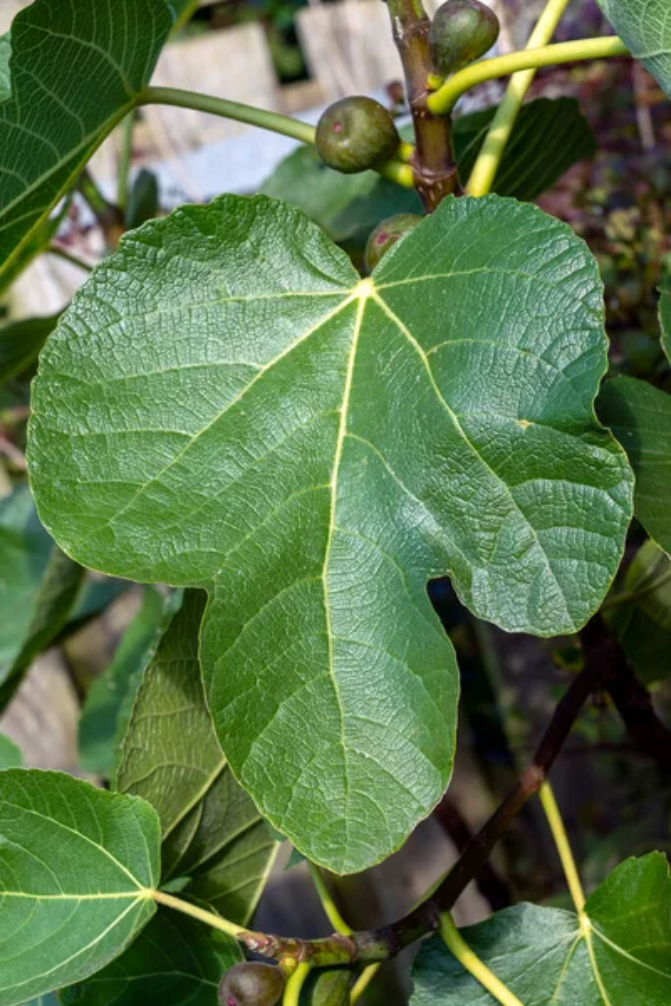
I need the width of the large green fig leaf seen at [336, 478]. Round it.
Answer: 17 centimetres.
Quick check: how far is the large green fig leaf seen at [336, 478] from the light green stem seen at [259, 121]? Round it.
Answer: 14 centimetres.
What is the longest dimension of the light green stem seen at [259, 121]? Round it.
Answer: 9 centimetres.
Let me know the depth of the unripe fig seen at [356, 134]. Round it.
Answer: 53 centimetres.
